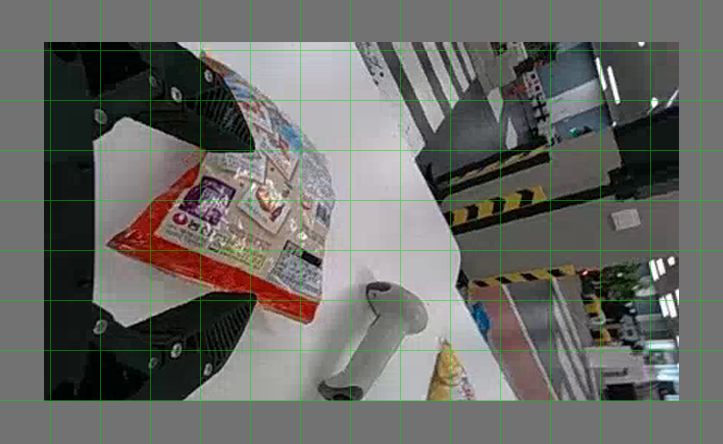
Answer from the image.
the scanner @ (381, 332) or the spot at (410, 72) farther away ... The spot at (410, 72)
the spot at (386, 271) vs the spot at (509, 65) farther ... The spot at (509, 65)
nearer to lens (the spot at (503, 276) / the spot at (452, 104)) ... The spot at (503, 276)
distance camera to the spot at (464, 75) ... 481 cm
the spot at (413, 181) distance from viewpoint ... 64 cm
